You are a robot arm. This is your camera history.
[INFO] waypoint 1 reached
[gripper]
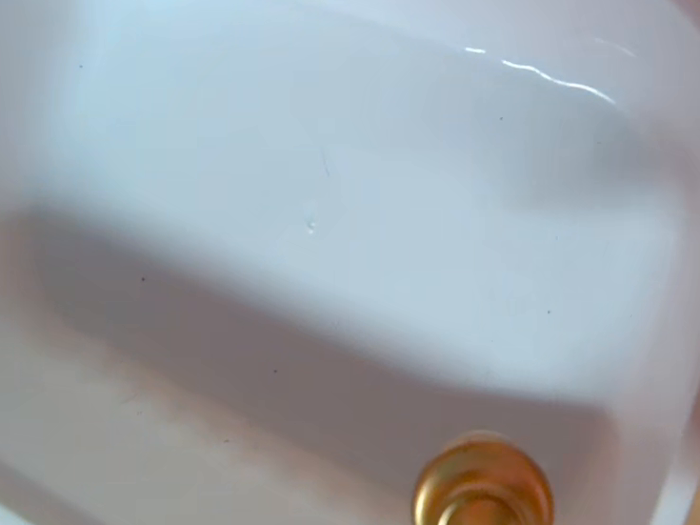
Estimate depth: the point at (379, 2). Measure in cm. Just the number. 20.5
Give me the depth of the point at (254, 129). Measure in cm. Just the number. 22.6
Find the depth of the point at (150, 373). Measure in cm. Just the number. 24.9
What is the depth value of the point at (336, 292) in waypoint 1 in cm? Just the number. 21.4
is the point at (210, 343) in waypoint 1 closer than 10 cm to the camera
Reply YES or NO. NO
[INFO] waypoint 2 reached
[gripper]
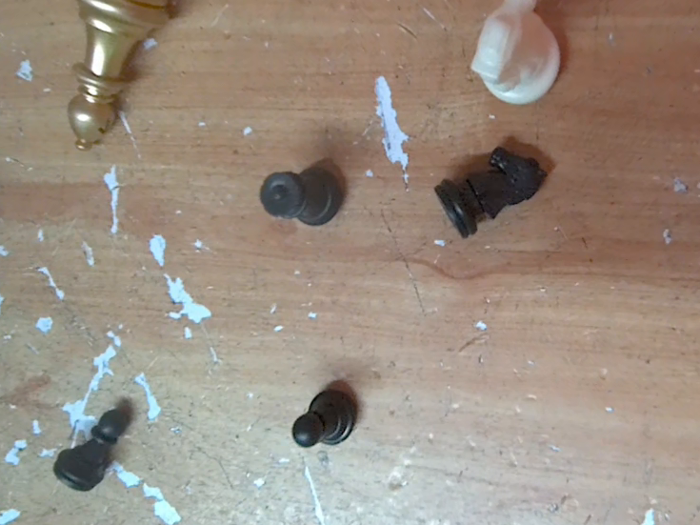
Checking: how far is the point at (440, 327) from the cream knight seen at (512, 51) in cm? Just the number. 8.3
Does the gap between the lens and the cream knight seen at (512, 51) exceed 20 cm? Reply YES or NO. NO
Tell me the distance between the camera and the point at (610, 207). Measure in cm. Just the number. 18.2
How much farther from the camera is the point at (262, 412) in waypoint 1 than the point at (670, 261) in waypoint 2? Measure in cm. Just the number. 5.4
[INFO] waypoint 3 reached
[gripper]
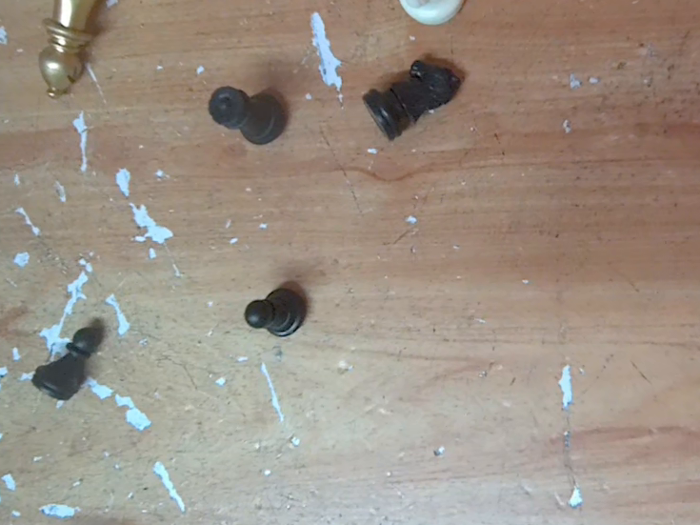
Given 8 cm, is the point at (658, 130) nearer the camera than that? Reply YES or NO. NO
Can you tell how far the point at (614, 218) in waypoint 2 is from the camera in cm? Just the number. 18.2
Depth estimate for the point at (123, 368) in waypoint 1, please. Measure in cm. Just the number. 25.4
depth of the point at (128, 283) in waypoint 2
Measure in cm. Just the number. 24.5
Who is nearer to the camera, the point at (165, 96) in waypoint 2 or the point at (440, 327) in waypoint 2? point at (440, 327) in waypoint 2
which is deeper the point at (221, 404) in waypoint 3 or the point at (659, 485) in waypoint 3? point at (221, 404) in waypoint 3
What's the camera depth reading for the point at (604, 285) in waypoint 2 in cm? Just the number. 18.4
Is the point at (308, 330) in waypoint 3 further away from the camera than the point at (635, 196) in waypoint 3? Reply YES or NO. YES
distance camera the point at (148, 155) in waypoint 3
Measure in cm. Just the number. 26.4
